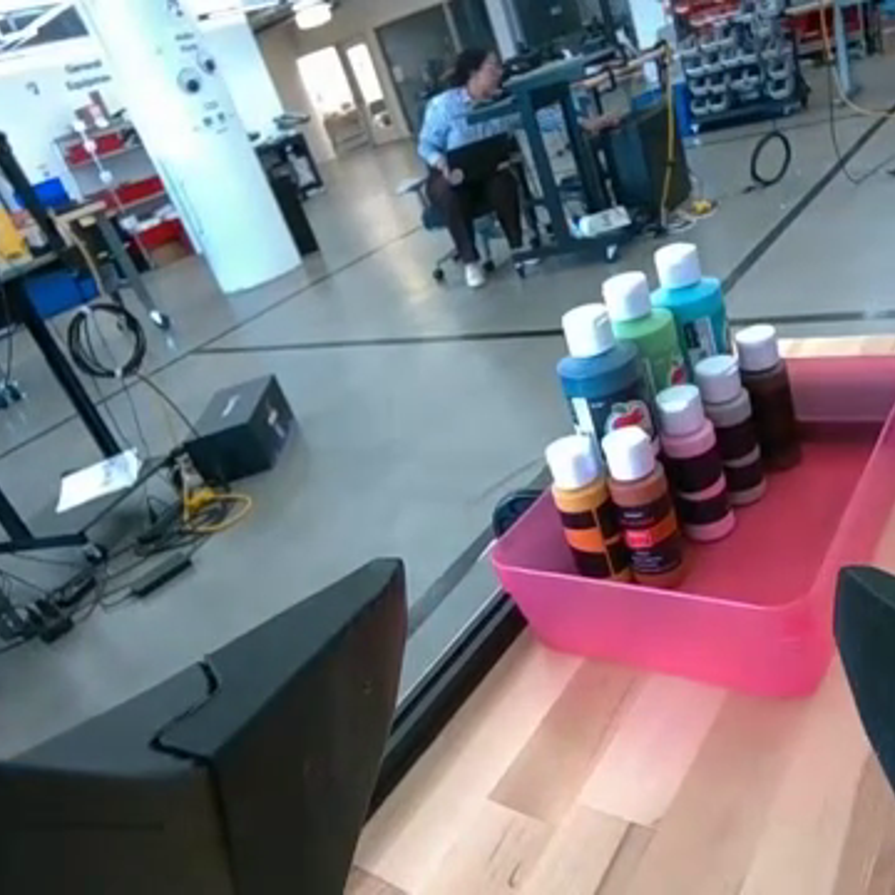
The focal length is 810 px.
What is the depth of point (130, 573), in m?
2.657
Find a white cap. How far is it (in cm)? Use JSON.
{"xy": [587, 334], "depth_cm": 46.4}
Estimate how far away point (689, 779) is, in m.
0.370
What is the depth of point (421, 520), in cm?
242.2
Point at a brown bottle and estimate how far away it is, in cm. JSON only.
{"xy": [766, 376], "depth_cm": 52.5}
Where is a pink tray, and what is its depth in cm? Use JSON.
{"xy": [732, 632], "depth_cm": 37.7}
